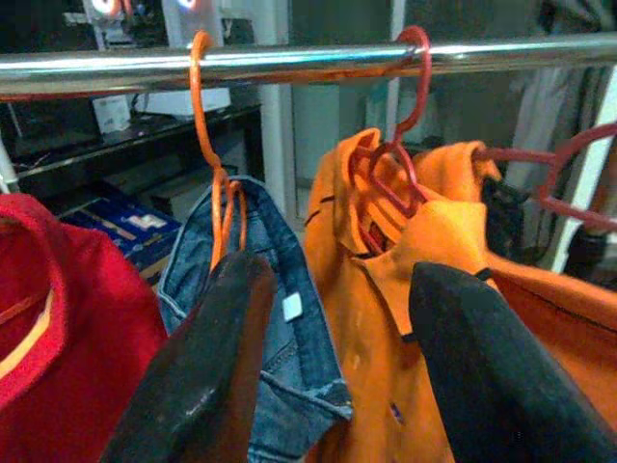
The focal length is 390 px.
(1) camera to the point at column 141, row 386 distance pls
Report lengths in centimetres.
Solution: About 6.2 cm.
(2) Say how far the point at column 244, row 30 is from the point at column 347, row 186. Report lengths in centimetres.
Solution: About 104.8 cm.
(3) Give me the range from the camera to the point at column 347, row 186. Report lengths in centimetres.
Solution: About 33.6 cm.
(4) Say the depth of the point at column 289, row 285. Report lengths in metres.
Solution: About 0.364 m.
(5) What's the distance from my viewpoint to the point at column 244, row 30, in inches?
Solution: About 46.5 in.
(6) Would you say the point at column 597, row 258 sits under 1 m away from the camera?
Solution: Yes.
